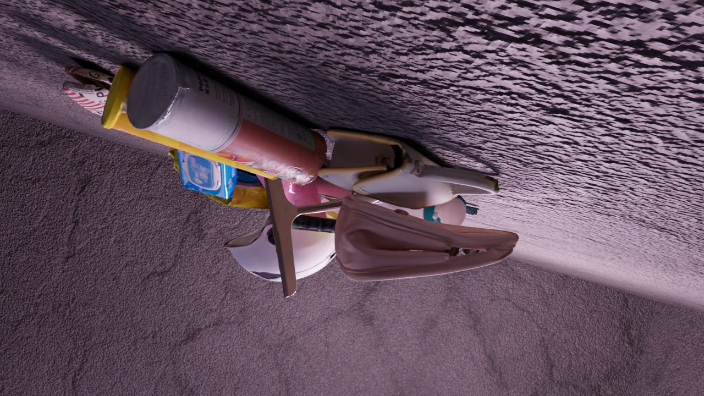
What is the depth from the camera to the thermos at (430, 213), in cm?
85.9
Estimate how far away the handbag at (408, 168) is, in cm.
57.6
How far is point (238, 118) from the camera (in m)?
0.488
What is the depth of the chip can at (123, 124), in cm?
60.5
